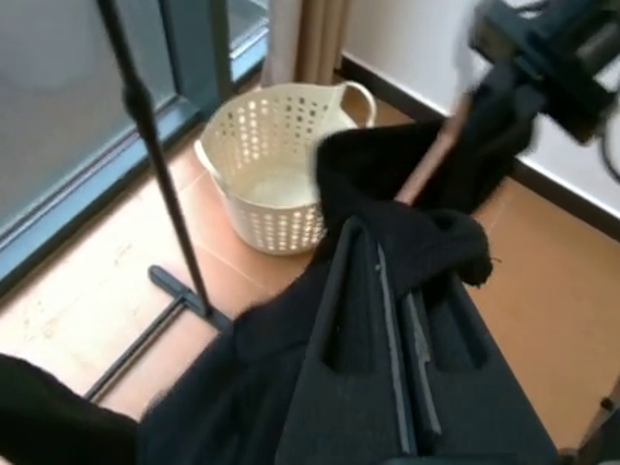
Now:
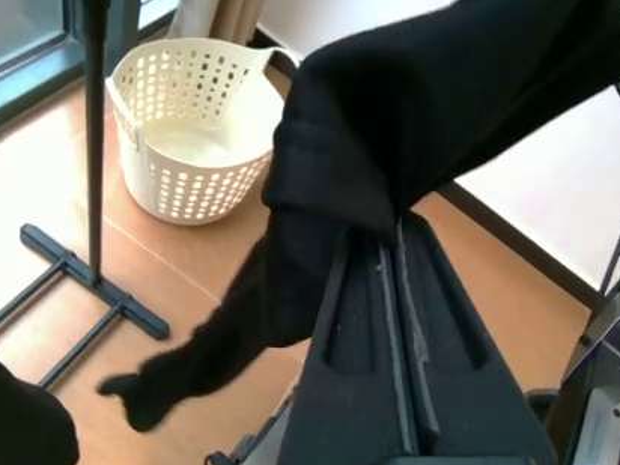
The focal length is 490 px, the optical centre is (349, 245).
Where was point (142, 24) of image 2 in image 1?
[236, 76]
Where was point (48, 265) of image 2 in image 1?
[171, 300]
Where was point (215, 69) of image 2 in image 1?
[298, 109]
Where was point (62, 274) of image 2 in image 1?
[182, 307]
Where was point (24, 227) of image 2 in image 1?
[151, 268]
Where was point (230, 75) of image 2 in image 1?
[312, 113]
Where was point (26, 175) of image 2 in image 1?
[153, 222]
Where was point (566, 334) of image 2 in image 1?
out of view
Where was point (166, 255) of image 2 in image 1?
[267, 284]
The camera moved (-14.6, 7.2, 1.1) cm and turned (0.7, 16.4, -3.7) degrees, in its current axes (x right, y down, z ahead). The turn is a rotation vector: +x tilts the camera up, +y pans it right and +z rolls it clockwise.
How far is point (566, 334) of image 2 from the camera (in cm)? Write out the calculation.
In image 1: out of view, so can't triangulate
Depth by eye ≈ 168.5 cm
